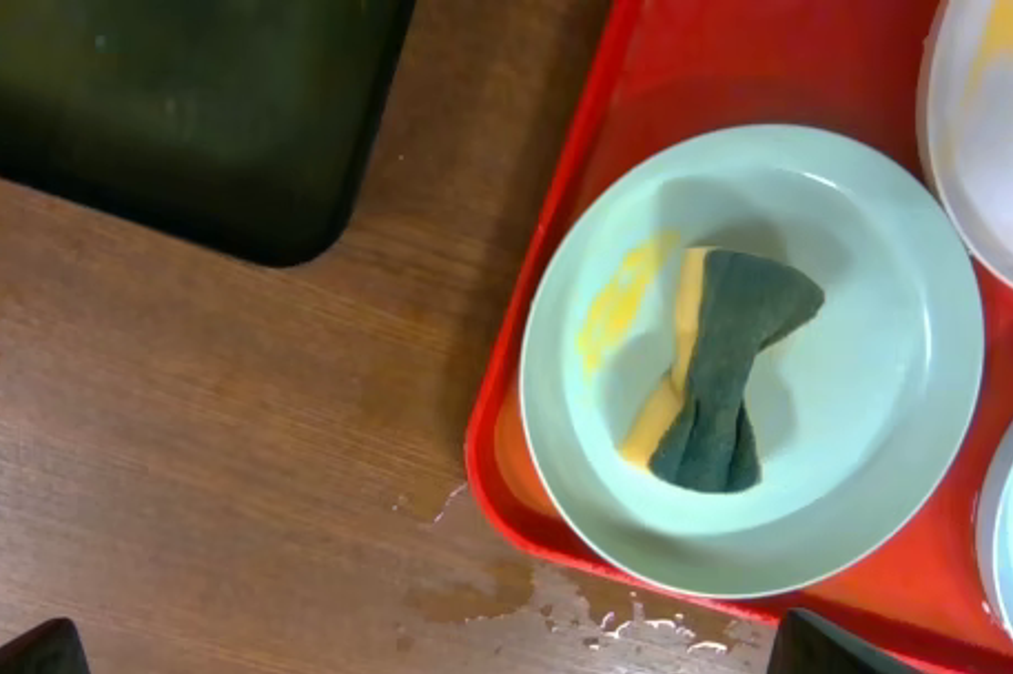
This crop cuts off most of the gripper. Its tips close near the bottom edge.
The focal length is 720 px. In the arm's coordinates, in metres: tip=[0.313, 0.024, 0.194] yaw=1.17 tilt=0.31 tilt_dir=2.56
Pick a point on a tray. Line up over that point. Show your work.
Tray: pixel (710, 65)
Where the gripper would land: (403, 408)
Error right in the image ≈ 0.120 m
Error up in the image ≈ 0.137 m
Image right, in the arm's axes = (cos(yaw), sin(yaw)) = (cos(1.17), sin(1.17)) = (0.390, 0.921)
Image up, in the arm's axes = (-sin(yaw), cos(yaw)) = (-0.921, 0.390)
Move = error right * image right + error up * image up = 0.120 * (0.390, 0.921) + 0.137 * (-0.921, 0.390) = (-0.079, 0.164) m
New position = tip + move = (0.313, 0.024) + (-0.079, 0.164) = (0.234, 0.188) m
Distance to move = sqrt((-0.079)^2 + 0.164^2) = 0.182 m
Already lined up (within 0.02 m)? 0.182 >= 0.02, so no
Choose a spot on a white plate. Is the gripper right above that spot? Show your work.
White plate: pixel (783, 191)
Where the gripper would land: (403, 408)
Error right in the image ≈ 0.152 m
Error up in the image ≈ 0.089 m
Image right, in the arm's axes = (cos(yaw), sin(yaw)) = (cos(1.17), sin(1.17)) = (0.390, 0.921)
Image up, in the arm's axes = (-sin(yaw), cos(yaw)) = (-0.921, 0.390)
Move = error right * image right + error up * image up = 0.152 * (0.390, 0.921) + 0.089 * (-0.921, 0.390) = (-0.023, 0.175) m
New position = tip + move = (0.313, 0.024) + (-0.023, 0.175) = (0.290, 0.199) m
Distance to move = sqrt((-0.023)^2 + 0.175^2) = 0.177 m
Lined up (within 0.02 m)? 0.177 >= 0.02, so no
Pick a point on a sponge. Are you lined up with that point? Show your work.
Sponge: pixel (745, 300)
Where the gripper would land: (403, 408)
Error right in the image ≈ 0.125 m
Error up in the image ≈ 0.045 m
Image right, in the arm's axes = (cos(yaw), sin(yaw)) = (cos(1.17), sin(1.17)) = (0.390, 0.921)
Image up, in the arm's axes = (-sin(yaw), cos(yaw)) = (-0.921, 0.390)
Move = error right * image right + error up * image up = 0.125 * (0.390, 0.921) + 0.045 * (-0.921, 0.390) = (0.007, 0.133) m
New position = tip + move = (0.313, 0.024) + (0.007, 0.133) = (0.320, 0.157) m
Distance to move = sqrt(0.007^2 + 0.133^2) = 0.133 m
Lined up (within 0.02 m)? 0.133 >= 0.02, so no
